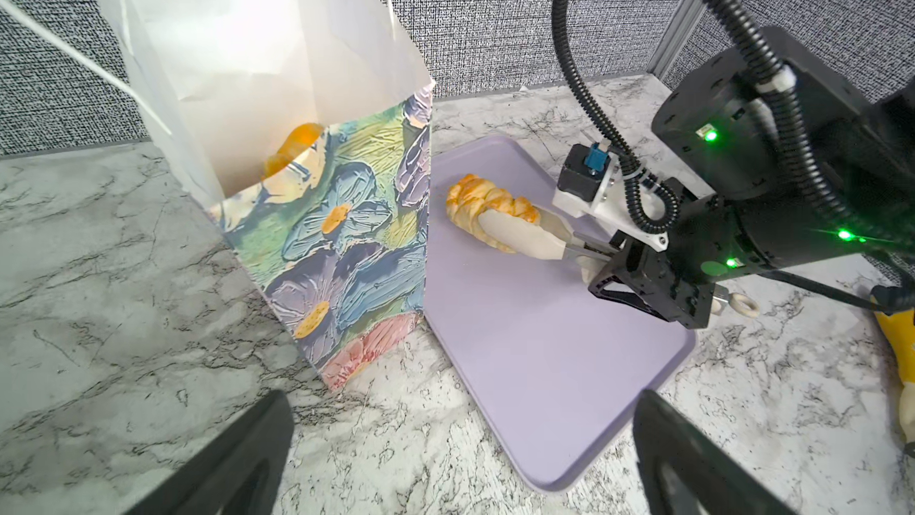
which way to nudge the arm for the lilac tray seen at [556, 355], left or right right
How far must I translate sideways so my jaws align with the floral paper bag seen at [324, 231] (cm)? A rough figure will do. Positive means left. 7
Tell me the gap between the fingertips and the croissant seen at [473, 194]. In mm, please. 300
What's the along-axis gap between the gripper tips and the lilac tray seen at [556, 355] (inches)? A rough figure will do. 8
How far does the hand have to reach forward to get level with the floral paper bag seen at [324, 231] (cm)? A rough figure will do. 10
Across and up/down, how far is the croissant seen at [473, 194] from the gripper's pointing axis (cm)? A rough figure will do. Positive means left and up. (-2, -7)
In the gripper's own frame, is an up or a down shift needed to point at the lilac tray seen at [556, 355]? down
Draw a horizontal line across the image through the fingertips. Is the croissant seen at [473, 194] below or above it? above
